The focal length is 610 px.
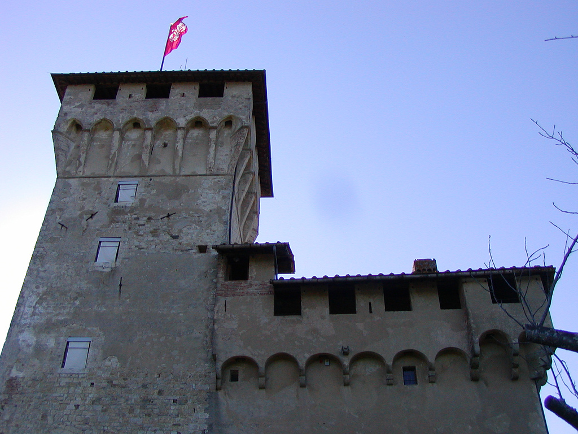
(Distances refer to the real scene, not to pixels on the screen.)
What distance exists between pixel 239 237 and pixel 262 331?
6.89m

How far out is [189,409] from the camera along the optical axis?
16359 mm

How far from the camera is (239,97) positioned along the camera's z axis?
23.9 m

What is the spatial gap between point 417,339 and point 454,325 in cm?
113

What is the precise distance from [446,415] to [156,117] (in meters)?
14.7

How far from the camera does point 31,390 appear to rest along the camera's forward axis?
16844 mm

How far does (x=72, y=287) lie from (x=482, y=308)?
12.3 meters

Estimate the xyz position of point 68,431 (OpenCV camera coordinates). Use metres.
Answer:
(-5.84, 5.68, 16.09)

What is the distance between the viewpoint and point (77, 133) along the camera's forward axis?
23188mm

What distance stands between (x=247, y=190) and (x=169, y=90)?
5.23 m

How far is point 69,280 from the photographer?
1908cm

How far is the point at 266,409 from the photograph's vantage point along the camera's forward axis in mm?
16312

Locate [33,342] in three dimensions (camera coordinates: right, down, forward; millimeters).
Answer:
(-7483, 3663, 17797)

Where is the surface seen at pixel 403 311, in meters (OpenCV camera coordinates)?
(3.30, 2.72, 17.45)

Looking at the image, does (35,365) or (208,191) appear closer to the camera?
(35,365)

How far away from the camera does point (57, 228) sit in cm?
2039

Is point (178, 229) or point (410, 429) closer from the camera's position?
point (410, 429)

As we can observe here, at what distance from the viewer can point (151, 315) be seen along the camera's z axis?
18219 millimetres

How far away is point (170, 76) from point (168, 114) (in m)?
2.16

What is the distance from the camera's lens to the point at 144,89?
961 inches

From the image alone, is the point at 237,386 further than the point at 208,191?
No
